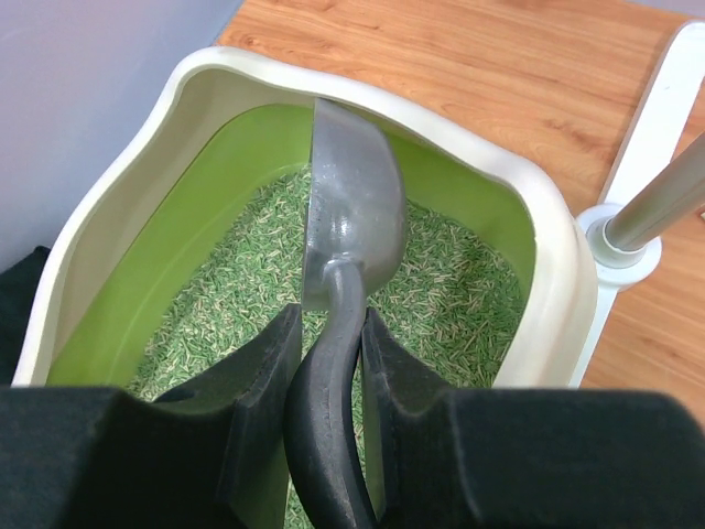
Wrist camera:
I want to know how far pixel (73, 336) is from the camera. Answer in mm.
approx. 281 millimetres
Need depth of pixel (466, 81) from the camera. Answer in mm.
approx. 370 millimetres
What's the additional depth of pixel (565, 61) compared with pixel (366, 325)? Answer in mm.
approx. 230 millimetres
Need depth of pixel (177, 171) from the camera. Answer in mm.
approx. 286 millimetres
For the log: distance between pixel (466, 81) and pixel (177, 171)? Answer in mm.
approx. 251 millimetres
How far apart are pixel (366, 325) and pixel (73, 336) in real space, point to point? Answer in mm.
approx. 247 millimetres
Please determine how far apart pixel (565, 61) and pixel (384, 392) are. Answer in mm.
approx. 380 millimetres
